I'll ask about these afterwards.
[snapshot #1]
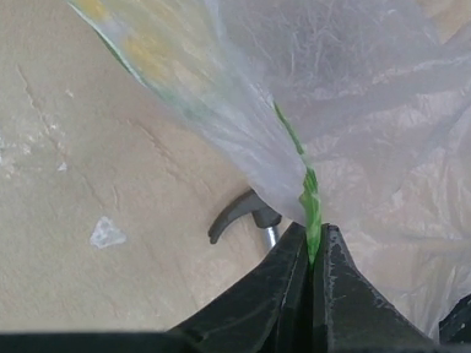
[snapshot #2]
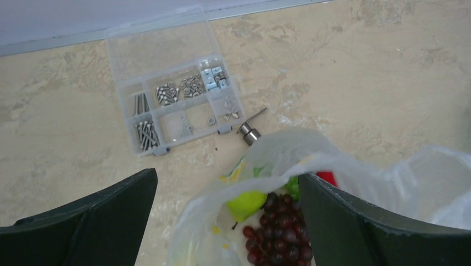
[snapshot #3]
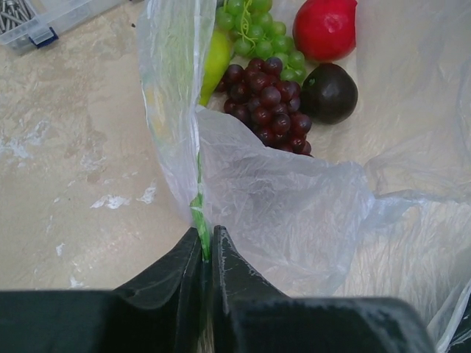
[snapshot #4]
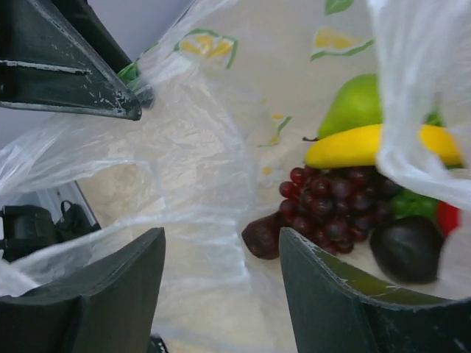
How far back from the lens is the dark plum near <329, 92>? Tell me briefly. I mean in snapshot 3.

Roughly 33.1 cm.

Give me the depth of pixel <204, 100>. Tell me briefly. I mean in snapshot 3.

33.5 cm or so.

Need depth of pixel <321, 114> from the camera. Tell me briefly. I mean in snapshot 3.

I'd say 34.4 cm.

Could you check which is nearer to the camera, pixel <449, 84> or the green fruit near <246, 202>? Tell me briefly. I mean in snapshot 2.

The closer one is the green fruit near <246, 202>.

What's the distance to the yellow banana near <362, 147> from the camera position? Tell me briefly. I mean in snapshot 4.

It's roughly 29.3 cm from the lens.

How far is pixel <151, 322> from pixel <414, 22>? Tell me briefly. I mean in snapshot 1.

I'd say 22.7 cm.

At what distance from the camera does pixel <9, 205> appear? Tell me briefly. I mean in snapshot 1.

The depth is 28.9 cm.

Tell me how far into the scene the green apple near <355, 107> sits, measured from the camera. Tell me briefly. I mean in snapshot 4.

31.3 cm or so.

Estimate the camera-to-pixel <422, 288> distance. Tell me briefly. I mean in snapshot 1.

I'd say 32.6 cm.

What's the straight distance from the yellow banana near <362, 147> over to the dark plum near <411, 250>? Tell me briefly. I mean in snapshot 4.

Somewhere around 9.8 cm.

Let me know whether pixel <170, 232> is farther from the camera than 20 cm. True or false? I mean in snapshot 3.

true

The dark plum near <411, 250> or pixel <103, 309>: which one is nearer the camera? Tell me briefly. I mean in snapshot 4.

Pretty sure it's pixel <103, 309>.

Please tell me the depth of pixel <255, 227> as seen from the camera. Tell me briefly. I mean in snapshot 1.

31.0 cm, roughly.

